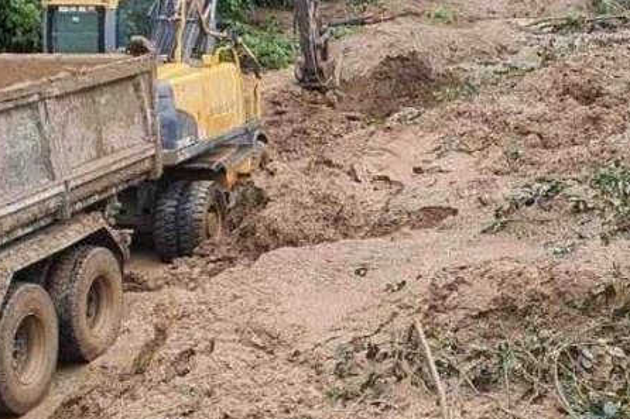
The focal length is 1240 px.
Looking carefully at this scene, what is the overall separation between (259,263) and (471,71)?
11295mm

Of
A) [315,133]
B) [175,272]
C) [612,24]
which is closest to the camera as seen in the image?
[175,272]

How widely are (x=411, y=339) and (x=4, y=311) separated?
2.69m

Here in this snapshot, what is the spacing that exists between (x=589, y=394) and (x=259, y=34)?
65.2ft

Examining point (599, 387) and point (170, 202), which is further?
point (170, 202)

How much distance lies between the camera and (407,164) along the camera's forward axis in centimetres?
1490

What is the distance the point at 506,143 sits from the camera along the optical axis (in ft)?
49.2

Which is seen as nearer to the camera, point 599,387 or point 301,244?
point 599,387

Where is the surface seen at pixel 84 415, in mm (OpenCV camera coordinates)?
(-1525, 1361, 8217)

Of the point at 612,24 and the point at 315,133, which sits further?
the point at 612,24

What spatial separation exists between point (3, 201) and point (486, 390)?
335 cm

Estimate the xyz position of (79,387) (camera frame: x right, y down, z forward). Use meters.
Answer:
(-1.69, 1.28, 8.96)

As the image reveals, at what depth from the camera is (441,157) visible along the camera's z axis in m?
14.8

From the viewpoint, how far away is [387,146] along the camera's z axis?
15.7 meters

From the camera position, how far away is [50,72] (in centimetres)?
1031

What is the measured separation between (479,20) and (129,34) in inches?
680

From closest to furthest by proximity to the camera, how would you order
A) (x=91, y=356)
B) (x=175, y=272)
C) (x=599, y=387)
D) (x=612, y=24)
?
1. (x=599, y=387)
2. (x=91, y=356)
3. (x=175, y=272)
4. (x=612, y=24)

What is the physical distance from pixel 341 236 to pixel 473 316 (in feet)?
11.4

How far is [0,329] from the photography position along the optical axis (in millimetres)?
8102

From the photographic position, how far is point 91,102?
938 cm

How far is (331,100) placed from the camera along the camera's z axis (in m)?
18.7

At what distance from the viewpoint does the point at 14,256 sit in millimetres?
8331

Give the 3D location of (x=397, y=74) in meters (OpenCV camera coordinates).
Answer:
(1.38, -2.26, 20.71)
